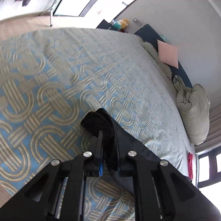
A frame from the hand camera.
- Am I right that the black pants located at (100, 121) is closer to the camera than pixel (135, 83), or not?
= Yes
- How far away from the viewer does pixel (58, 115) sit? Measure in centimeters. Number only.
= 15.2
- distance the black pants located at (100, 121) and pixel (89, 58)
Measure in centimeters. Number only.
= 19.9
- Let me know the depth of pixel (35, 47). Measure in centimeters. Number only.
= 15.2
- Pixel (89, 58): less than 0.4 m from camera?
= Yes
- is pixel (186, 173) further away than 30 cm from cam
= Yes
